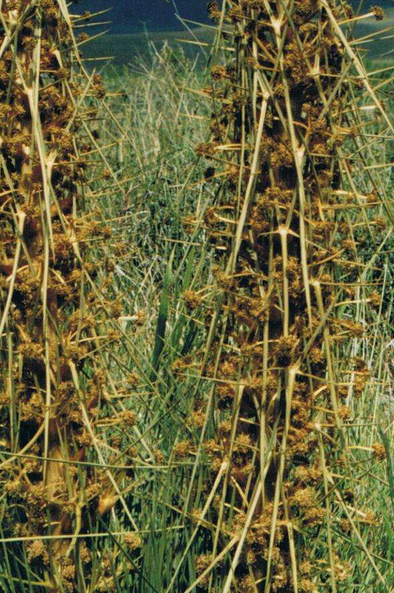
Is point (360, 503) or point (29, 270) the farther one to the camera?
point (360, 503)

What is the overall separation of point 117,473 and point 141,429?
12 cm

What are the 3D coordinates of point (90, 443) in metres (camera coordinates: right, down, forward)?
(-0.22, 0.30, 2.21)

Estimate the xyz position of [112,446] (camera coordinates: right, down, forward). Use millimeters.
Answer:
(-191, 333, 2419)

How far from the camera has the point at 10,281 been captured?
2.06 m

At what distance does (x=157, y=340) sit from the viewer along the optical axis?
7.81 feet

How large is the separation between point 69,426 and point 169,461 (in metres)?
0.24

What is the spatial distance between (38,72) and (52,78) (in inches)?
3.0

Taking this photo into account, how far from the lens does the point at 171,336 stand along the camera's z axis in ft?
7.83

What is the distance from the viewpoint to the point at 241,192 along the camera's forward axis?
1944 millimetres

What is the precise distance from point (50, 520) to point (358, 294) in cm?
78

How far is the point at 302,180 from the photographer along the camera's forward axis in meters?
1.90

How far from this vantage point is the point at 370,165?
6.72ft

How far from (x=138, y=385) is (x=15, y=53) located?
0.87 meters

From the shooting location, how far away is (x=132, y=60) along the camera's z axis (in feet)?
28.2

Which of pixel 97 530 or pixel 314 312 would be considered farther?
pixel 97 530

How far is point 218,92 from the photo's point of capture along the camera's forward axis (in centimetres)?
199

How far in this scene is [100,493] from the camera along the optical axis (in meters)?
2.26

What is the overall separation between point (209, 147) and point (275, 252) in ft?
0.76

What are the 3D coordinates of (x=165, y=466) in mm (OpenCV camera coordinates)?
(-59, 316, 2034)

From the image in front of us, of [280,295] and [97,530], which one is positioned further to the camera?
[97,530]
